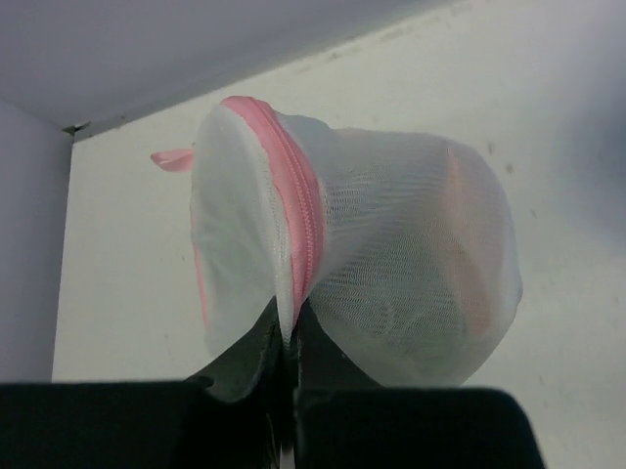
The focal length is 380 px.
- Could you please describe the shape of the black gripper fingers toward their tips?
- The black fingers taper to narrow tips where they meet.
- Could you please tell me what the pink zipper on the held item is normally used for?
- A zipper is normally used to open and close an item.
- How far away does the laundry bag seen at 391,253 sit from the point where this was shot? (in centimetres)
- About 14.8 centimetres
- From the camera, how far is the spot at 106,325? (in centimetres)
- About 47.7 centimetres
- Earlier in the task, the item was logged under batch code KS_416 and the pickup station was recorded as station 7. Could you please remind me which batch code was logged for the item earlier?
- Batch code KS_416
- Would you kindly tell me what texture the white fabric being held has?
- The white fabric has a fine, see-through mesh texture.
